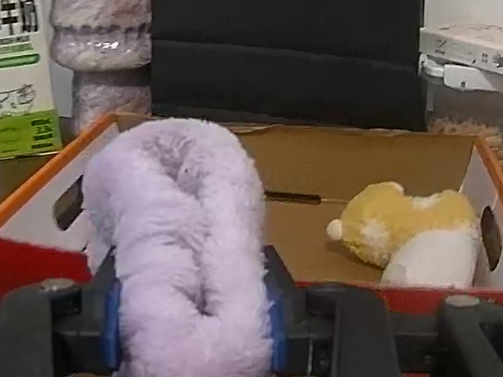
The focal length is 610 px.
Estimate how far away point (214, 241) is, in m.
0.12
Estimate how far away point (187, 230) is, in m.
0.12
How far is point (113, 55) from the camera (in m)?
0.60
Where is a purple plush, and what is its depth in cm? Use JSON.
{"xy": [175, 195], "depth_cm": 13.0}
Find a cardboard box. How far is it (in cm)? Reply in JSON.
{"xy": [312, 169], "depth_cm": 51.5}
